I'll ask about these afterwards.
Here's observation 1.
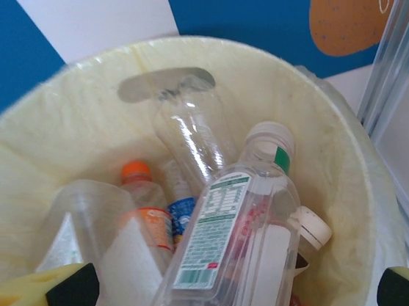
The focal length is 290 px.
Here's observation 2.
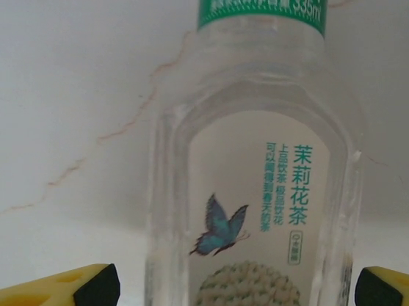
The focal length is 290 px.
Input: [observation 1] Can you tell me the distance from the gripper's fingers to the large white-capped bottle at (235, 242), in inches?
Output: 2.1 in
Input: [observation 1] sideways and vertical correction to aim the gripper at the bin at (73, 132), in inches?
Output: left by 5.0 in, up by 0.1 in
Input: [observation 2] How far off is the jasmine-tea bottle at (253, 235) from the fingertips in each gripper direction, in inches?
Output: right by 0.1 in, up by 1.2 in, back by 0.6 in
